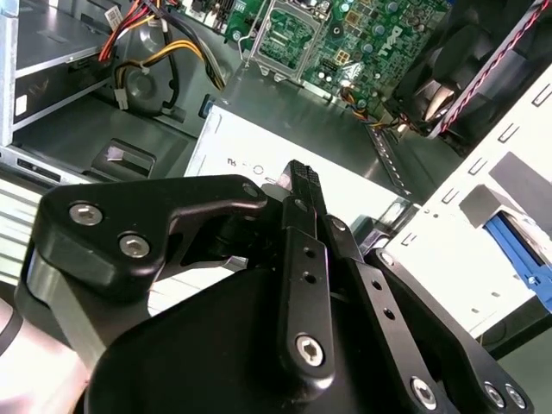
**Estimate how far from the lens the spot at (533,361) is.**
I'd say 1690 mm.

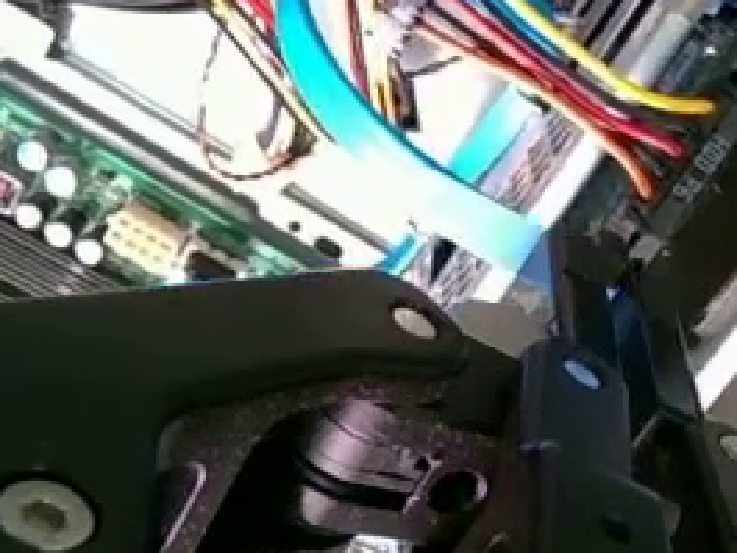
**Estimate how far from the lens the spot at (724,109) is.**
I'd say 159 mm.

